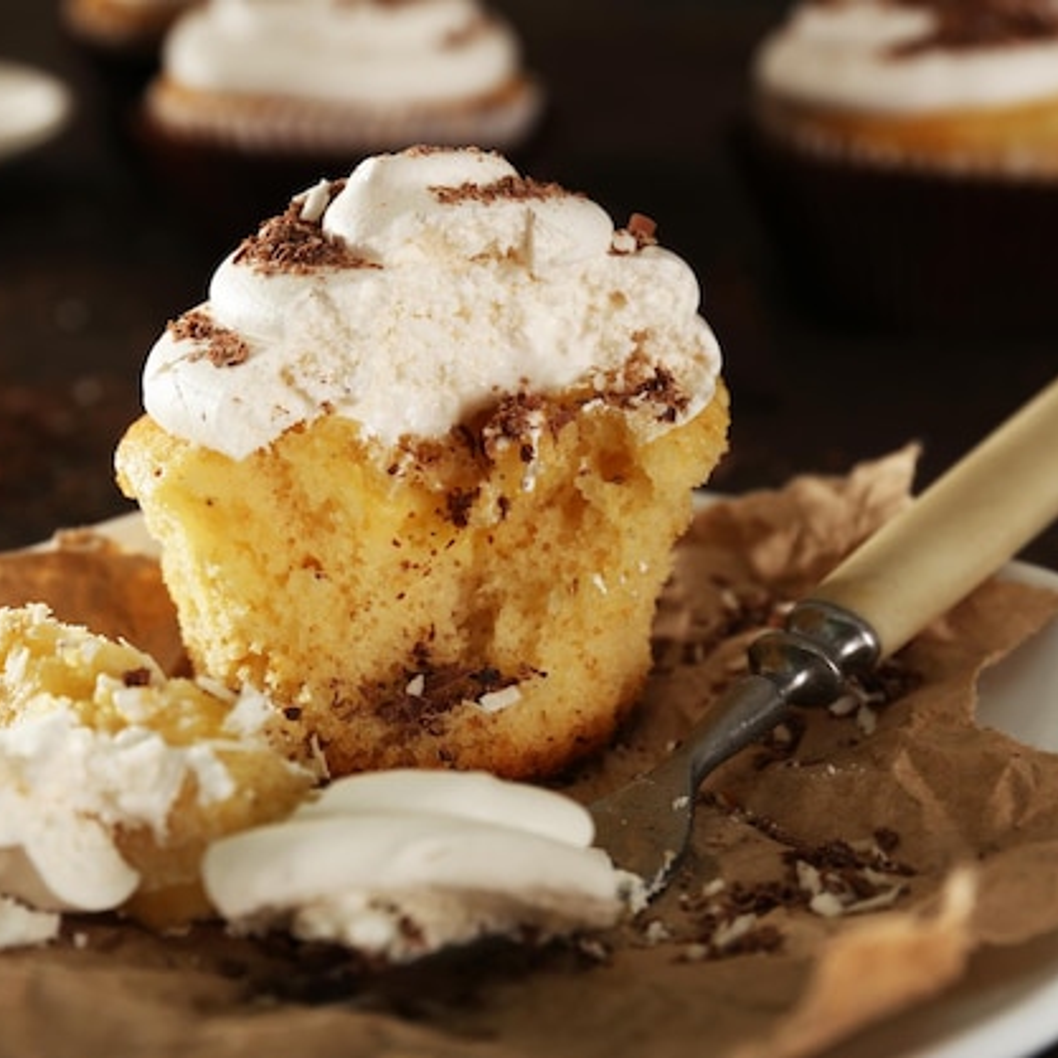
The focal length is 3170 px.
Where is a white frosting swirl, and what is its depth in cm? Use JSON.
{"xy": [432, 310], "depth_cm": 34.4}
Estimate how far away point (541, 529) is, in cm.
35.8
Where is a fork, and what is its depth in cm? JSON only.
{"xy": [904, 582], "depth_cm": 36.9}
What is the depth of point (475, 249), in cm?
34.5
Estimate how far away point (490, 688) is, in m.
0.359
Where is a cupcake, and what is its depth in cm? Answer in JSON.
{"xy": [432, 463], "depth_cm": 34.8}
